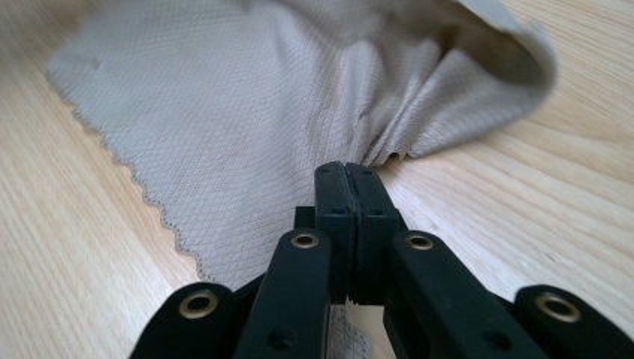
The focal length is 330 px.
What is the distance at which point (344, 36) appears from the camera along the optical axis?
6.49 inches

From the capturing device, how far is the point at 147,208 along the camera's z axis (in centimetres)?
13.4

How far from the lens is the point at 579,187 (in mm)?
126

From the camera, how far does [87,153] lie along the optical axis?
151mm

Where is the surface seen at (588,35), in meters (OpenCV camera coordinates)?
(0.138, -0.073, 0.164)

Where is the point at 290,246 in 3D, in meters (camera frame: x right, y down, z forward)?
(-0.005, 0.014, 0.070)

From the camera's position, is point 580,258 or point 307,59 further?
point 307,59

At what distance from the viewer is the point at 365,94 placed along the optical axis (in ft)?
0.447

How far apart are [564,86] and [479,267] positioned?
3.95 inches

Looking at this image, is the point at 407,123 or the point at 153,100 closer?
the point at 407,123

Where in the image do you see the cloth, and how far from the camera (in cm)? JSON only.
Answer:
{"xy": [247, 112], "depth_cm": 15.1}

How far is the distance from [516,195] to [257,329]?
118 mm

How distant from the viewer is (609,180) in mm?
127

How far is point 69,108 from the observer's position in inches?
6.52

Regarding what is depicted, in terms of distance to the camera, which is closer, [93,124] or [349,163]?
[349,163]

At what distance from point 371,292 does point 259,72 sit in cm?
12.5

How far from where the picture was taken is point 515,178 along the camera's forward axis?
0.427 ft

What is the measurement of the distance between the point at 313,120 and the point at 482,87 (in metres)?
0.072
